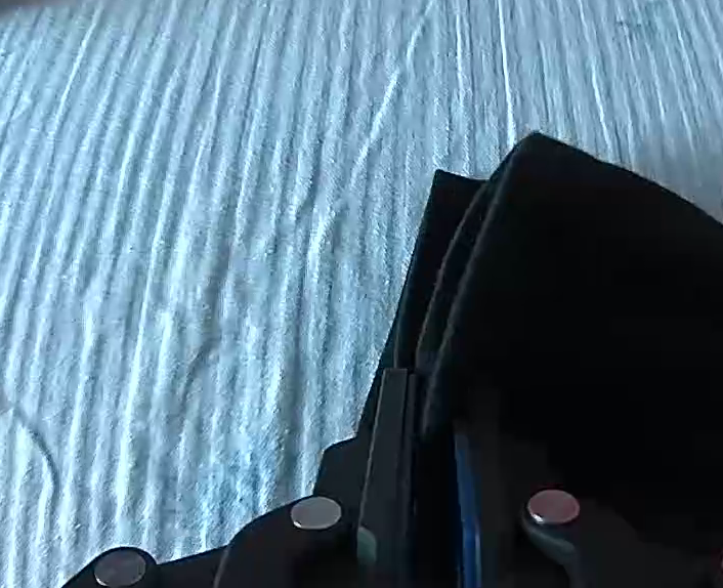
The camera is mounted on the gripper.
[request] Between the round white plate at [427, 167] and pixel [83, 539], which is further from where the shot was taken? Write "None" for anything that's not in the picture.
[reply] None
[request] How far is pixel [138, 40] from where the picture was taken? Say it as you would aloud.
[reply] Twenty-two centimetres.
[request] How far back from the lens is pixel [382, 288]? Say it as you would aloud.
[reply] Nineteen centimetres.
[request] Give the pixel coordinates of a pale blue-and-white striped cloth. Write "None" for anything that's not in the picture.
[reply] [124, 199]
